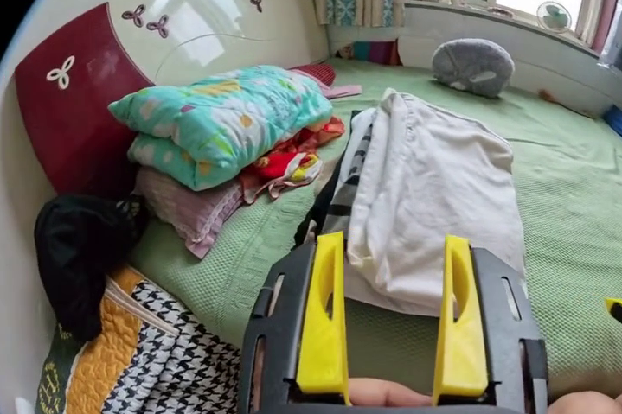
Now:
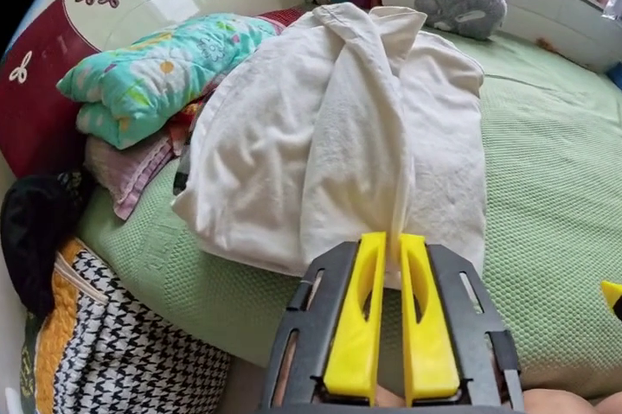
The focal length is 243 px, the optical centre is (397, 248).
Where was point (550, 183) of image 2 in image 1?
[563, 235]
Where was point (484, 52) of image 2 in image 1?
[496, 111]
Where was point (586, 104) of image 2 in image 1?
[586, 155]
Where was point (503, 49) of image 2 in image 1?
[511, 107]
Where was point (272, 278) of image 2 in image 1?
[368, 317]
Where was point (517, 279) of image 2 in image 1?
[546, 310]
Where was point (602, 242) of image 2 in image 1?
[605, 278]
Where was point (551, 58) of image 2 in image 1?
[552, 109]
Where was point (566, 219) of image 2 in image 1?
[576, 262]
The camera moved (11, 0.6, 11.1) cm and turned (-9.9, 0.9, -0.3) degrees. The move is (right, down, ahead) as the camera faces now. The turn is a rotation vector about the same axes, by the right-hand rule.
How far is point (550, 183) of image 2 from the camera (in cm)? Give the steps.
In image 1: (563, 235)
Lens distortion: too large to triangulate
Depth by eye ≈ 40.3 cm
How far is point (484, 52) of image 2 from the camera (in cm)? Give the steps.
In image 1: (496, 111)
Lens distortion: too large to triangulate
Depth by eye ≈ 83.0 cm
